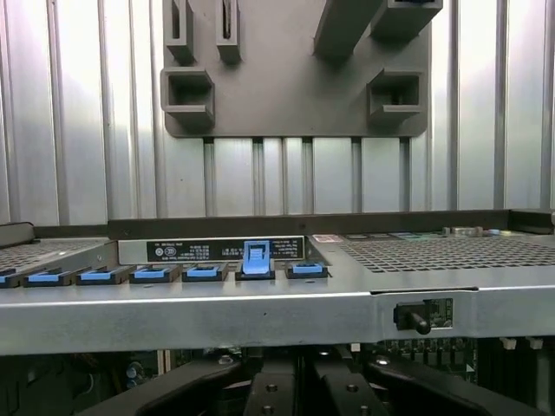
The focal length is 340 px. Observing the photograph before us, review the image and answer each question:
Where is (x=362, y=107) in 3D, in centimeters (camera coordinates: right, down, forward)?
(6.9, -8.4, 27.1)

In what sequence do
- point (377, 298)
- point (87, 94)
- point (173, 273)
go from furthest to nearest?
point (87, 94) → point (173, 273) → point (377, 298)

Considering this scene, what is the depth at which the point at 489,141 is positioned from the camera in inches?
10.94

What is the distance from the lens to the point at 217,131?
0.270 m

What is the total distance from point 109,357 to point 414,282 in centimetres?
18.8

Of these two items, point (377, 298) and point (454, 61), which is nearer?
point (377, 298)

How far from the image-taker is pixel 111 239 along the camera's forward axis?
260mm

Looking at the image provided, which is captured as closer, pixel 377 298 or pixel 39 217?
pixel 377 298

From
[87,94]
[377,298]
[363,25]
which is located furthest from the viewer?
[87,94]

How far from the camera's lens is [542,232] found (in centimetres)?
23.4

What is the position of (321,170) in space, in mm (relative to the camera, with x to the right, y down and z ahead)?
(36, -34, 276)

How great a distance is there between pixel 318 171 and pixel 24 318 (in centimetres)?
21.5

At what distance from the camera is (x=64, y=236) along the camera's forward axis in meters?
0.269

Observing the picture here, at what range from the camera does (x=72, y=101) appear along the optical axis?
0.883 ft

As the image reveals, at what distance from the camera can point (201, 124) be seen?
0.855ft

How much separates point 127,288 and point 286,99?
197 millimetres

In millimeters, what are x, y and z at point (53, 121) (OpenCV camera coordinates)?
(-178, -72, 269)

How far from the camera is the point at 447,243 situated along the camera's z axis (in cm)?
20.6

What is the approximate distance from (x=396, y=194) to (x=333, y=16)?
142 millimetres

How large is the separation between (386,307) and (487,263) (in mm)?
67

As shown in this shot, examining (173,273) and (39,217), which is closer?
(173,273)

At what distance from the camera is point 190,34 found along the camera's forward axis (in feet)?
0.831

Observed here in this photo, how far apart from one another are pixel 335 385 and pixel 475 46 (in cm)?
30.1
